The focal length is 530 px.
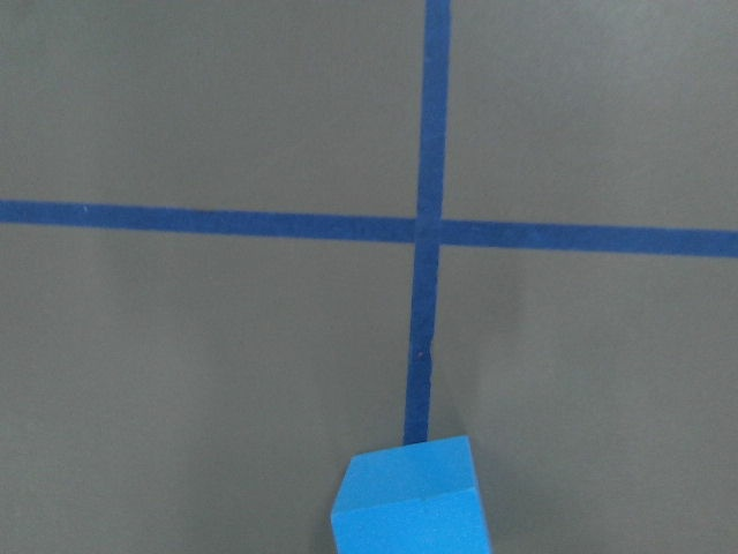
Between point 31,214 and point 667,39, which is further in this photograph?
point 31,214

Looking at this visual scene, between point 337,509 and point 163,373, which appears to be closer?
point 337,509

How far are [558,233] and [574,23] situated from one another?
0.079 metres

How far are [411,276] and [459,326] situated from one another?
28 millimetres

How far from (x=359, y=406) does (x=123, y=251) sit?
119 mm

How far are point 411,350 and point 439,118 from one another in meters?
0.092

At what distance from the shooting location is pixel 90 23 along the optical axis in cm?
21.9

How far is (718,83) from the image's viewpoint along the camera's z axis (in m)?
0.195

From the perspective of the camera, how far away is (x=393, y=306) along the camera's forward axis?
0.704 feet

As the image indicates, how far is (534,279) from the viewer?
0.207 metres

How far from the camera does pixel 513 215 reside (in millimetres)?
207

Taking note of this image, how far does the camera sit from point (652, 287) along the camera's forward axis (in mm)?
202

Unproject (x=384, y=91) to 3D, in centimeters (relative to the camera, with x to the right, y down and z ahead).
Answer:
(0.6, -7.2, 20.9)

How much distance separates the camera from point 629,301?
0.669ft

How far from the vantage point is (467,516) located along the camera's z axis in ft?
0.532

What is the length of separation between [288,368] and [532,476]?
0.107 meters

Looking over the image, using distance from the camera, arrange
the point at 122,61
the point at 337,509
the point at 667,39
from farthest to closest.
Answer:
the point at 122,61, the point at 667,39, the point at 337,509

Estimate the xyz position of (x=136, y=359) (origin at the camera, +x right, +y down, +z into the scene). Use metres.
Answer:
(-0.100, 0.036, 0.228)

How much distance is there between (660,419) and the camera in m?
0.205

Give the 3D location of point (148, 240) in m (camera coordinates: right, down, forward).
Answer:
(-0.093, -0.015, 0.224)

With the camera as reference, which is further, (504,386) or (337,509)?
(504,386)

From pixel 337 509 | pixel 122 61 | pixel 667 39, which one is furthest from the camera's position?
pixel 122 61

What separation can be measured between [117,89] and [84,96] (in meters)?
0.015
